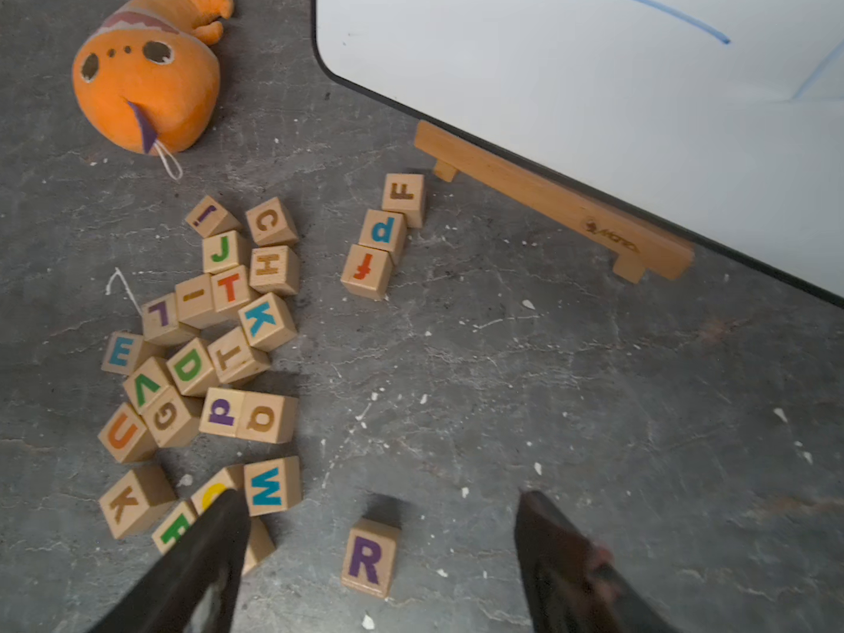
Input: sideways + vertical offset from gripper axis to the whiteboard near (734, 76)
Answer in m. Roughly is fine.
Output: 0.17 meters right; 0.09 meters up
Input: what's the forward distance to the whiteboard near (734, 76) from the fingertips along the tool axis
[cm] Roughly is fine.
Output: 15 centimeters
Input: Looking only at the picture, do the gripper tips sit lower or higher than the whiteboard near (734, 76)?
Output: lower
